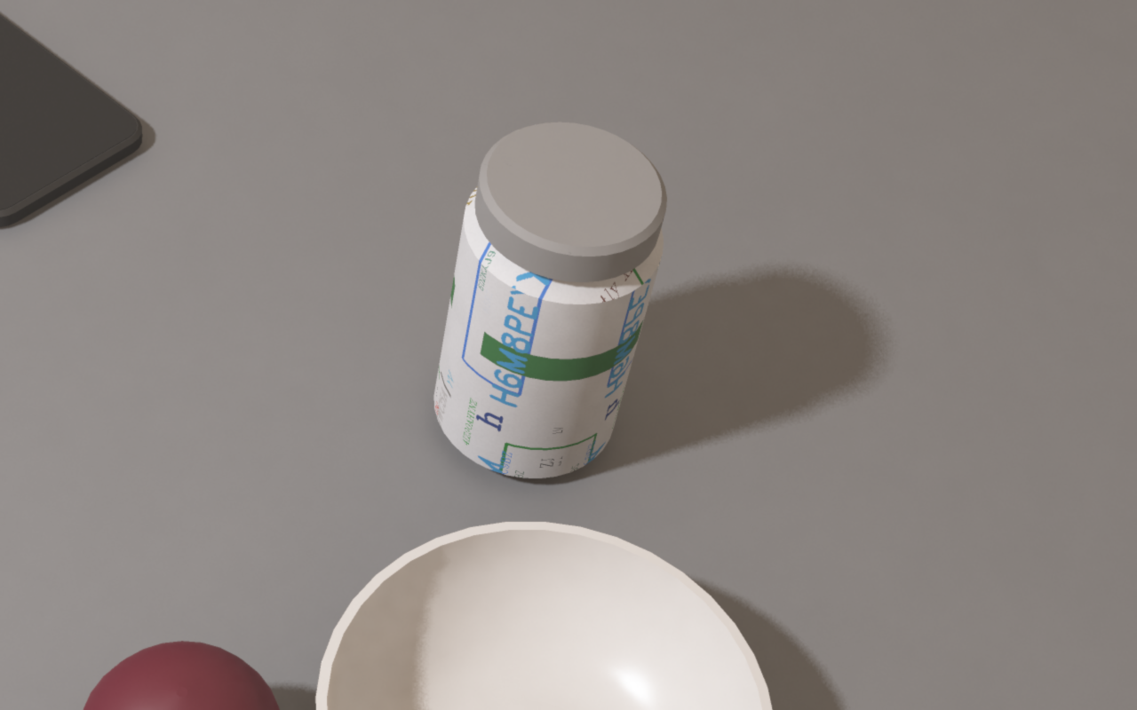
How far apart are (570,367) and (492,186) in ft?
0.207

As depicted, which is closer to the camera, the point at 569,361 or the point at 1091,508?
the point at 569,361

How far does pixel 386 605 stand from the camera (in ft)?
1.863

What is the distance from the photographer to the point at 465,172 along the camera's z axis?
73.7 cm

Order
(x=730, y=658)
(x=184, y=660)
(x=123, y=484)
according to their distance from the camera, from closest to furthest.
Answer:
(x=184, y=660) < (x=730, y=658) < (x=123, y=484)

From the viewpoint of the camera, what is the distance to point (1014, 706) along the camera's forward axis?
617 millimetres

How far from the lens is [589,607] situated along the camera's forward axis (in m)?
0.593

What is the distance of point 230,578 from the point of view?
60.2cm

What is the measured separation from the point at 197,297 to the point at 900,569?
257 mm

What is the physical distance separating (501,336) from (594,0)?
0.270m

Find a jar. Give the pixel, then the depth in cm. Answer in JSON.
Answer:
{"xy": [548, 298], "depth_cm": 57.4}

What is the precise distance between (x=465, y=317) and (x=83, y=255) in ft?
0.523

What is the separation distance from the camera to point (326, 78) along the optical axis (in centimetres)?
75.9

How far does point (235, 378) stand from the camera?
25.74 inches

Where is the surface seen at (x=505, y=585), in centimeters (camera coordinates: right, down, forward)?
(-1.9, 7.0, 59.0)

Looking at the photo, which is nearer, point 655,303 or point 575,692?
point 575,692

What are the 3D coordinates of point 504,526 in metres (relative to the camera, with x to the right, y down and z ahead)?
(-0.019, 0.051, 0.580)

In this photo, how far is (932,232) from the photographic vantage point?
0.756m
